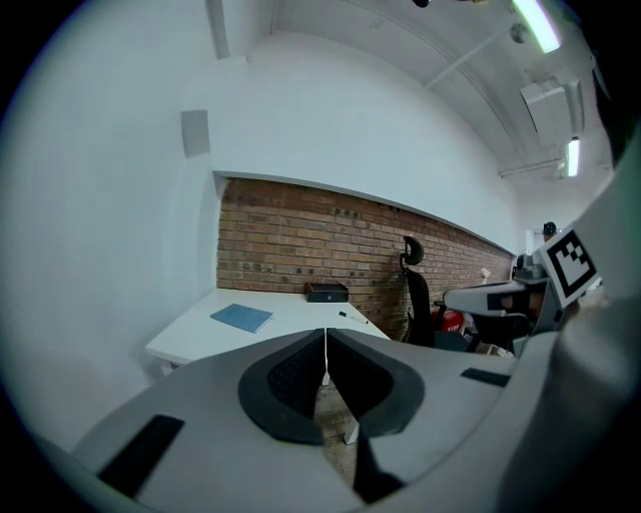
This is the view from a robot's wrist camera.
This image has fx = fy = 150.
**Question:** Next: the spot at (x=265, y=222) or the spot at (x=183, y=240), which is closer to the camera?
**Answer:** spot at (x=183, y=240)

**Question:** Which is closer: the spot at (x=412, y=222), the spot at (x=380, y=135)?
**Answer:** spot at (x=380, y=135)

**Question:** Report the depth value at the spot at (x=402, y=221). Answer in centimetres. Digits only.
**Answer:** 114.1

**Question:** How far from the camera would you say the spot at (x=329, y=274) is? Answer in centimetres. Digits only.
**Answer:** 99.8

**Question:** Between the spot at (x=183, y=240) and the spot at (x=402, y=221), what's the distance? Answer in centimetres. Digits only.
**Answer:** 144.2

